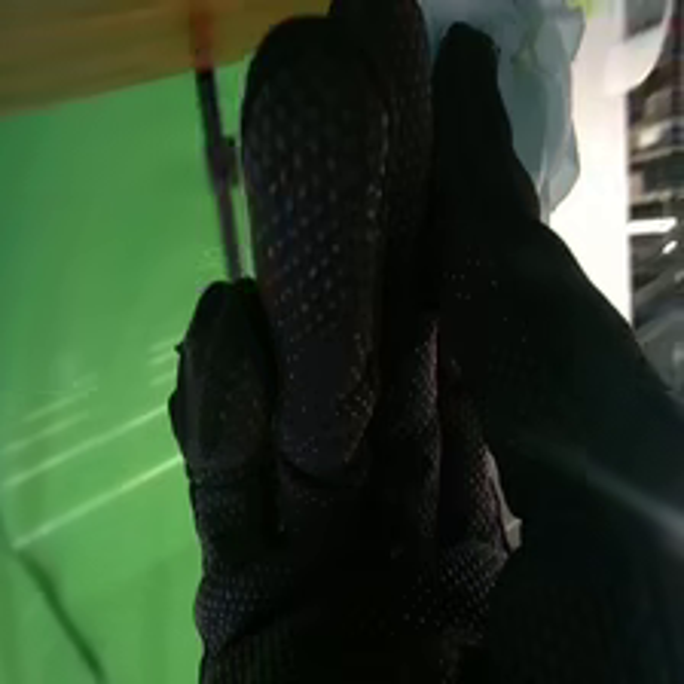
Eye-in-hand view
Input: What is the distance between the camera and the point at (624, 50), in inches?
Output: 87
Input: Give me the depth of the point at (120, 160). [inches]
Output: 41
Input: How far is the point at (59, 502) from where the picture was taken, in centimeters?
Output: 108
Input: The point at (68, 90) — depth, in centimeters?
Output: 31
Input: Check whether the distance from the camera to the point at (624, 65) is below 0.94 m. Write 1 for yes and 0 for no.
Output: 0
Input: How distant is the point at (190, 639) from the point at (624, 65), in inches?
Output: 121
